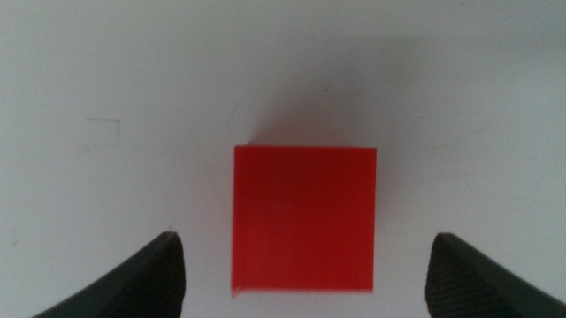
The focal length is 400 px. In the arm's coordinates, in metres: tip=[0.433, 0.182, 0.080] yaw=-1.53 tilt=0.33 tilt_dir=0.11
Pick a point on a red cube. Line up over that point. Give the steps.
Red cube: at (304, 219)
Spot straight below the gripper: (303, 243)
Error right in the picture ≈ 0.000 m
Error up in the picture ≈ 0.009 m
Picture right, in the arm's axes = (cos(yaw), sin(yaw)) = (cos(-1.53), sin(-1.53)) = (0.041, -0.999)
Picture up, in the arm's axes = (-sin(yaw), cos(yaw)) = (0.999, 0.041)
Move = error right × picture right + error up × picture up = 0.000 × (0.041, -0.999) + 0.009 × (0.999, 0.041) = (0.009, 0.000) m
Goal = tip + move = (0.433, 0.182) + (0.009, 0.000) = (0.442, 0.182) m
Distance to move = √(0.009² + 0.000²) = 0.009 m
Already lined up (within 0.02 m)? 0.009 < 0.02, so yes
